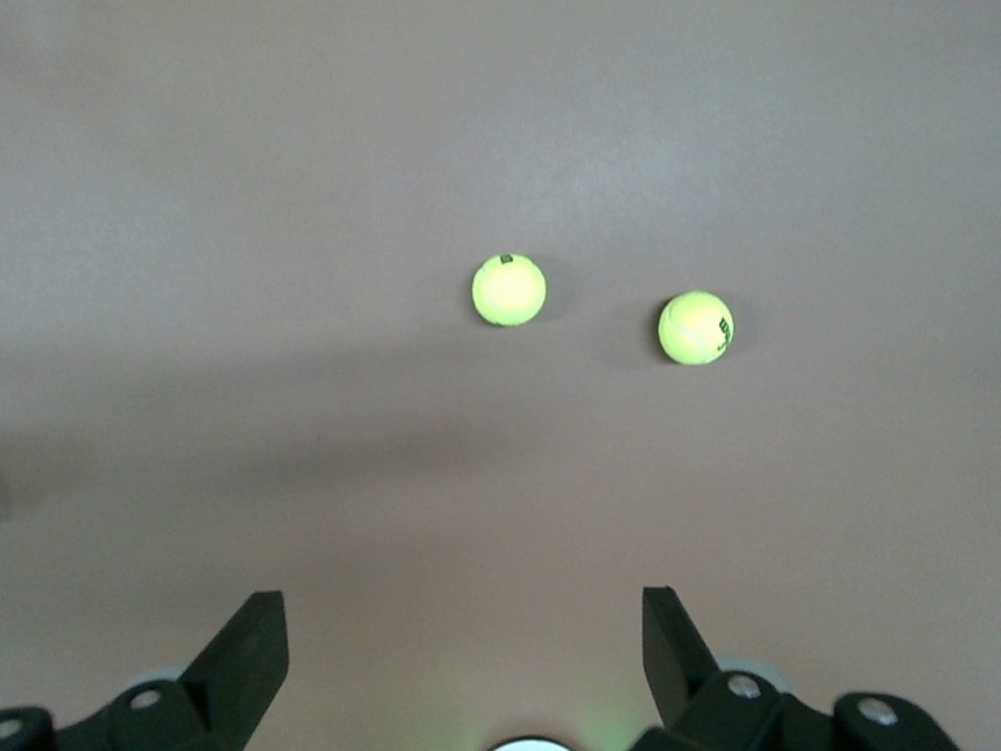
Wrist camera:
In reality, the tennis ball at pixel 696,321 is 65 mm wide.
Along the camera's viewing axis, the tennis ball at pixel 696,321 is 544 mm out.
